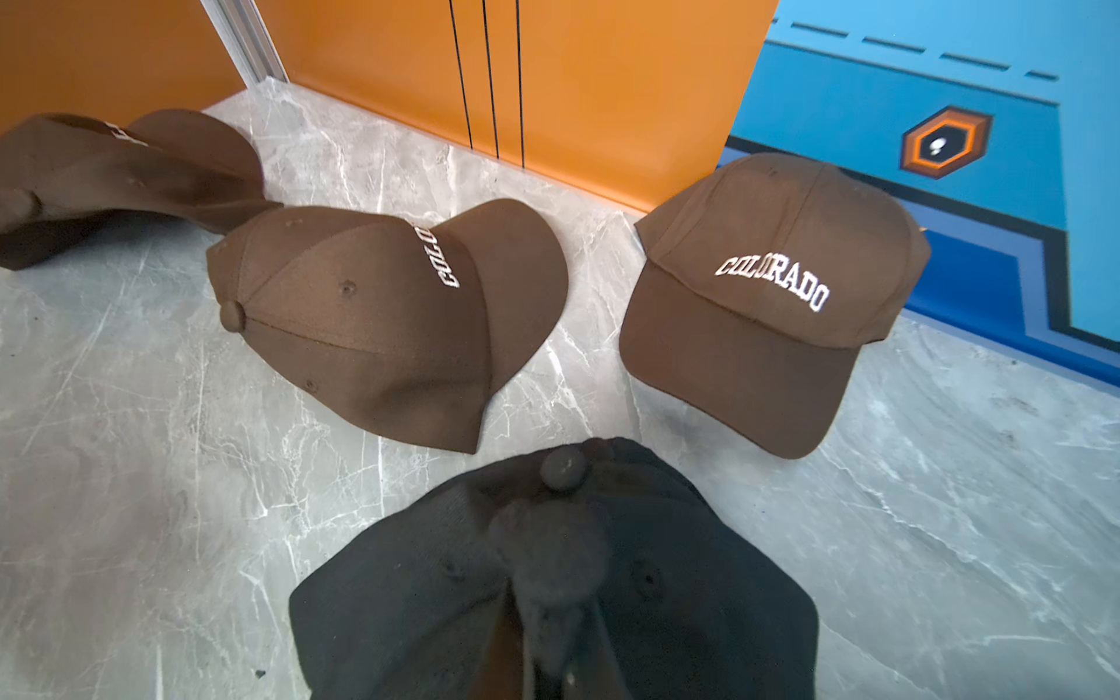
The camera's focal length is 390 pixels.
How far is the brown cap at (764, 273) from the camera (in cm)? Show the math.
Actual size ≈ 18.2 cm
Edges: (693, 405), (825, 164)
Apparent size = √((825 - 693)² + (405 - 164)²) = 275 px
Depth = focal length · actual size / apparent size = 390 · 18.2 / 275 = 25.8 cm
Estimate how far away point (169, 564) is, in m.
0.218
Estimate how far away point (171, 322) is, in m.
0.306
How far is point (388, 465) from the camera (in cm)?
25.1
